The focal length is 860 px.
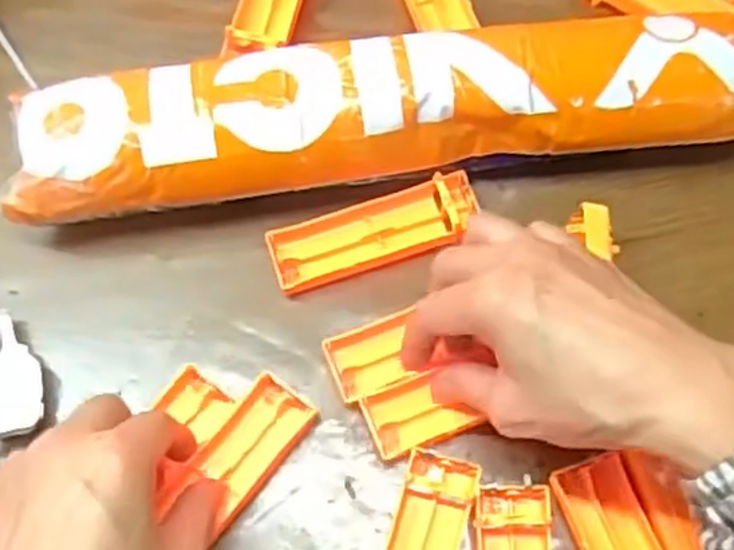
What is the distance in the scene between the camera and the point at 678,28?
429 mm

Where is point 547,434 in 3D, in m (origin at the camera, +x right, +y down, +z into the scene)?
(0.071, 0.063, 0.339)

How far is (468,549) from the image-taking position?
39.3 centimetres

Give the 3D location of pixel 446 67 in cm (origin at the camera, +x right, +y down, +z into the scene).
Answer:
(3.8, -9.9, 41.3)

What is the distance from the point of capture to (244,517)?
40.4cm

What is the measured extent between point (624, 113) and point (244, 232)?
204mm

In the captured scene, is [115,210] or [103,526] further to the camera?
[115,210]

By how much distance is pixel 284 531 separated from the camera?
40.1 centimetres

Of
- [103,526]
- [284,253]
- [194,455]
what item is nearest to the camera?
[103,526]

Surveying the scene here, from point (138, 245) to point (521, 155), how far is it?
0.680ft

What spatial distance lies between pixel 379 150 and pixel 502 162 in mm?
72

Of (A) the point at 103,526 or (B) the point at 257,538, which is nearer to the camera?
(A) the point at 103,526

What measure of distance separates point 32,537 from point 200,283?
0.586 feet

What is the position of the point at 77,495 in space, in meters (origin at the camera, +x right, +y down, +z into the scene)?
(-0.102, 0.078, 0.301)

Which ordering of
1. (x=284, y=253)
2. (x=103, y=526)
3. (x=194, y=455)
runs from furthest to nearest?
1. (x=284, y=253)
2. (x=194, y=455)
3. (x=103, y=526)

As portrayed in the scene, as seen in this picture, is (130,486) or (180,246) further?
(180,246)

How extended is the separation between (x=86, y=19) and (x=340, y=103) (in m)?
0.206

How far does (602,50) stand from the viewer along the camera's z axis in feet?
1.379

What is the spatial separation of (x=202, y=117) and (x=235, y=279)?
0.088m

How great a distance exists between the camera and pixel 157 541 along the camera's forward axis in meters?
0.316

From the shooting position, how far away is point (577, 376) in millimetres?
319

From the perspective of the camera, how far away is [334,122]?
41.1cm

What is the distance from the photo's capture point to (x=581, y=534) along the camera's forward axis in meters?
0.387
